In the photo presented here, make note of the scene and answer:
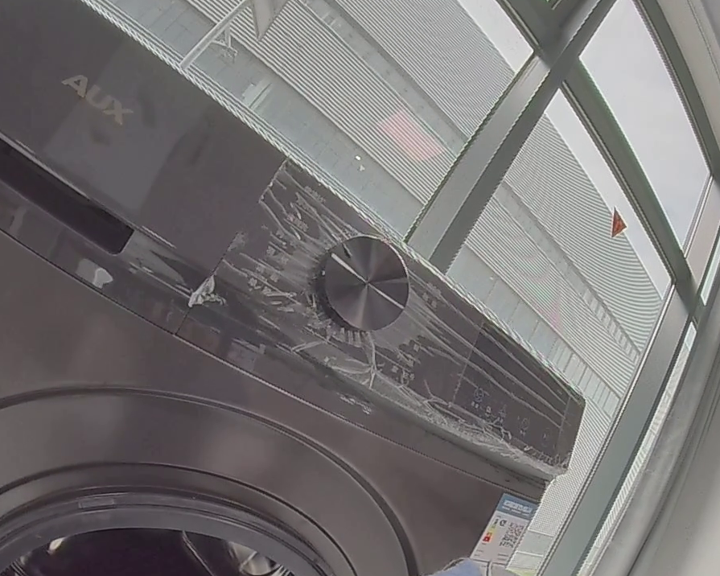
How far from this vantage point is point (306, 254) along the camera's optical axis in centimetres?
25.5

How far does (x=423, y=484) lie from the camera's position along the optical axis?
30.3 centimetres

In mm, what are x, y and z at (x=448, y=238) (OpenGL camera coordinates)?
(223, 131, -1065)

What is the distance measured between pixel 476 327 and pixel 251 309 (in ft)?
0.56

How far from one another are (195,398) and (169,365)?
25 mm

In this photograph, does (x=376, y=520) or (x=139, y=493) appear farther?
(x=376, y=520)

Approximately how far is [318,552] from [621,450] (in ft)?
6.50

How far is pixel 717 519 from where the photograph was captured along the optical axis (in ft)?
4.71

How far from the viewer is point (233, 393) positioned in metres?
0.25

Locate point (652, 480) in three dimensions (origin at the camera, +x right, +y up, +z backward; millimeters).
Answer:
(1421, -950, -1581)

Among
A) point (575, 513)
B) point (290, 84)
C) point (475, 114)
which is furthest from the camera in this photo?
point (575, 513)

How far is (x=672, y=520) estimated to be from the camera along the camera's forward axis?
1615mm

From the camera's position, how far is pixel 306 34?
101.6cm

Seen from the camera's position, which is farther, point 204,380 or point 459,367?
point 459,367

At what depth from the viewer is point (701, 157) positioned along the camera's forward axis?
190.4 centimetres

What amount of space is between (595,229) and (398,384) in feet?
5.17

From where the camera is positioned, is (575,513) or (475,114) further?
(575,513)

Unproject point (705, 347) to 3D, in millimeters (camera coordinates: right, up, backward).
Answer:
(1841, -277, -1723)

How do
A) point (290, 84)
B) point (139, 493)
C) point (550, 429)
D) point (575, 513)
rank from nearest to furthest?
point (139, 493) < point (550, 429) < point (290, 84) < point (575, 513)

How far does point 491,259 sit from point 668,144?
4.481 ft

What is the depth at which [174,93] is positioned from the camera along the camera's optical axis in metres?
0.23

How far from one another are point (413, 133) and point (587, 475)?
1742 mm

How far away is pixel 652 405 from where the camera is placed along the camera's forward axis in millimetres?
1673
